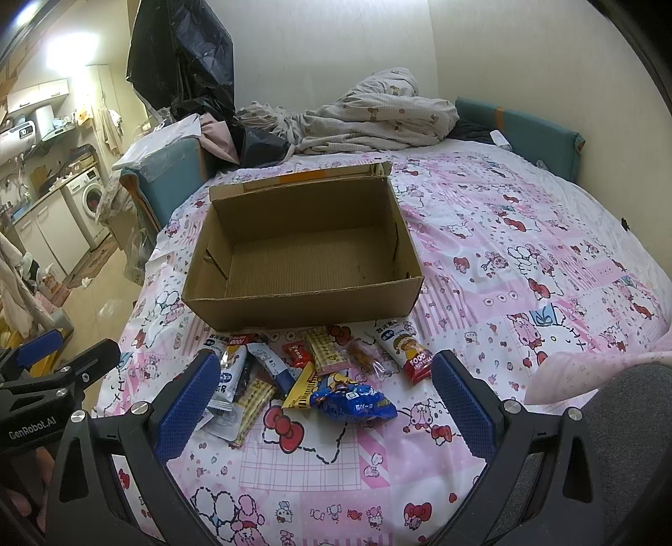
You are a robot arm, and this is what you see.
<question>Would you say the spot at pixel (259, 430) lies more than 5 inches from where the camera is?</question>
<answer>yes</answer>
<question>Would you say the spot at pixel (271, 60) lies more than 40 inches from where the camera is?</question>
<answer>yes</answer>
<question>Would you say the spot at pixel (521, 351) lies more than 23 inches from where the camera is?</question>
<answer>no</answer>
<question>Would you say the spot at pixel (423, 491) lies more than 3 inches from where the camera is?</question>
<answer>yes</answer>
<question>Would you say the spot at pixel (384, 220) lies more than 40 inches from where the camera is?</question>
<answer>no</answer>
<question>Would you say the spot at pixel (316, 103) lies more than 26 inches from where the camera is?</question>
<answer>yes</answer>
